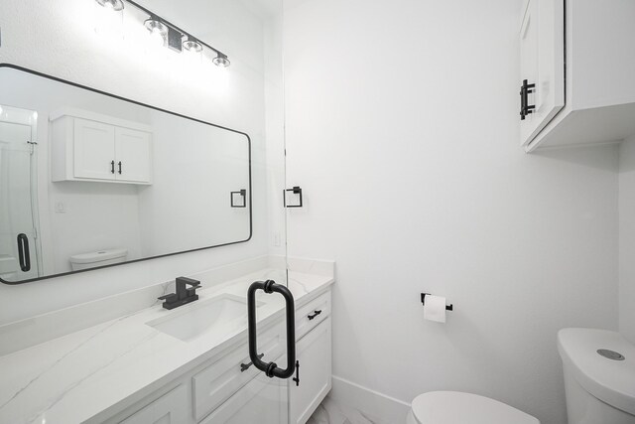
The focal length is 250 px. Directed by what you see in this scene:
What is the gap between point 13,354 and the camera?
83cm

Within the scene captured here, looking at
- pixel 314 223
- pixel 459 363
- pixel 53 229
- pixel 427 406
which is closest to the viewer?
pixel 53 229

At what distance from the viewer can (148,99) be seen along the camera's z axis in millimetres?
1164

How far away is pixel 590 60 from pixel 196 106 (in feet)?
4.78

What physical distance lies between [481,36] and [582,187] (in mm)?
887

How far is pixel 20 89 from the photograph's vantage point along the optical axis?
2.72 feet

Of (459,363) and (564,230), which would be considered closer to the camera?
(564,230)

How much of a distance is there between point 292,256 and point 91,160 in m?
1.26

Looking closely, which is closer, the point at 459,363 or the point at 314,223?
the point at 459,363

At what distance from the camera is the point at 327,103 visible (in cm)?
171

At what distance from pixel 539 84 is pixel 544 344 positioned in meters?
1.18

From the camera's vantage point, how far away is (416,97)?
4.75 ft

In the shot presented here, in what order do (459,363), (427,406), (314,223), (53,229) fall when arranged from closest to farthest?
1. (53,229)
2. (427,406)
3. (459,363)
4. (314,223)

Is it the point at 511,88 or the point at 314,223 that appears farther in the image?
the point at 314,223

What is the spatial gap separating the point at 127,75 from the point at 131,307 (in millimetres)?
1047

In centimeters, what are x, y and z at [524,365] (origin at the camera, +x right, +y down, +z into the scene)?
(104, 77, 124)

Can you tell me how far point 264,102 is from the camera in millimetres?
1121

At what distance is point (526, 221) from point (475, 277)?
1.22ft

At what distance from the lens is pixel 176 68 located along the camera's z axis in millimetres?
1148

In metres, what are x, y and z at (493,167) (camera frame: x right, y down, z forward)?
(0.91, -0.23, 1.28)

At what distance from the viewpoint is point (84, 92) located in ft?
3.24

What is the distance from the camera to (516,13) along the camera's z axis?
121 cm

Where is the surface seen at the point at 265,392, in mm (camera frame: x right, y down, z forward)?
(-219, 759, 1036)
